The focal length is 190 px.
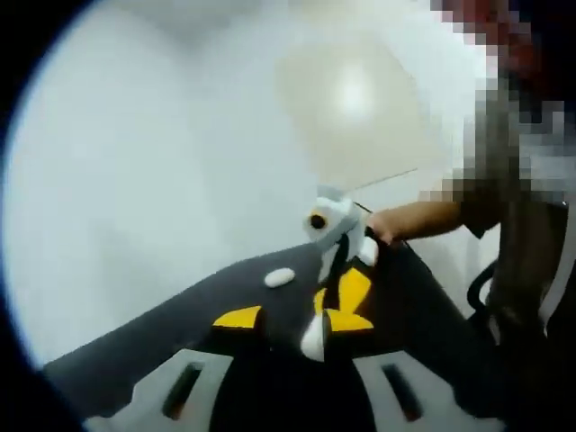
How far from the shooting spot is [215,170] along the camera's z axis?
85.6 centimetres

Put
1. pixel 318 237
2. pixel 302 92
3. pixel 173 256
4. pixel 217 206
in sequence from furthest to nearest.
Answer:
pixel 217 206
pixel 302 92
pixel 173 256
pixel 318 237

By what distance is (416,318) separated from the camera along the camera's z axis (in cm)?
14.3

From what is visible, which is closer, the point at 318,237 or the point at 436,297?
the point at 436,297

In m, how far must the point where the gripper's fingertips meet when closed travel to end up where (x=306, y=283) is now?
0.227

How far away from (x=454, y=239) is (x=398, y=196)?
0.331m

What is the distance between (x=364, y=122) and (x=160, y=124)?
870 millimetres

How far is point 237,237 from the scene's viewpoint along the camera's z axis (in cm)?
88.2

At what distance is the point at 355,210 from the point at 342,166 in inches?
19.90

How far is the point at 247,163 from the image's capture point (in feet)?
2.643

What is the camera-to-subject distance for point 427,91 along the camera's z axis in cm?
51.2

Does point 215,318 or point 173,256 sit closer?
point 215,318

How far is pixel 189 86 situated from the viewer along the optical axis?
2.662ft

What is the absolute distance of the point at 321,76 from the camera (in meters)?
0.639

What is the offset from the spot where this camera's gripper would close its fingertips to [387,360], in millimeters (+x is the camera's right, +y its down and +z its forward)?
(39, 3, -72)

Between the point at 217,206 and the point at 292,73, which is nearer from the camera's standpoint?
the point at 292,73

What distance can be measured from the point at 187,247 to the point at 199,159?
46.3cm

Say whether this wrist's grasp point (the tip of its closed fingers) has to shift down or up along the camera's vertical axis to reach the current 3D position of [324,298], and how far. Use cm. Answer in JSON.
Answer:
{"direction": "down", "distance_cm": 4.0}

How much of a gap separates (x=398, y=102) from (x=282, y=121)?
0.501 meters

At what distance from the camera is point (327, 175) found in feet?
2.370

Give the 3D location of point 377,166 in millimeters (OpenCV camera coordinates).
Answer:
(321, -213, 661)

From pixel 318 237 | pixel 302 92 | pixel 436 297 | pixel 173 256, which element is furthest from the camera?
pixel 302 92

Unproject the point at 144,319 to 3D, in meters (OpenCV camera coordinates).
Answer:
(-0.388, 0.253, 0.331)

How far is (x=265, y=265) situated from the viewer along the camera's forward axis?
0.619 m

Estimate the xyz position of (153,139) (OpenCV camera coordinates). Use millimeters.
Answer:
(-579, -344, 573)

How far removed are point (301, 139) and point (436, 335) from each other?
76.0 cm

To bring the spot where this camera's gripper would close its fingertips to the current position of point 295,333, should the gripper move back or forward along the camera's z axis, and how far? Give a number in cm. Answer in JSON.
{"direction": "forward", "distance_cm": 7.0}
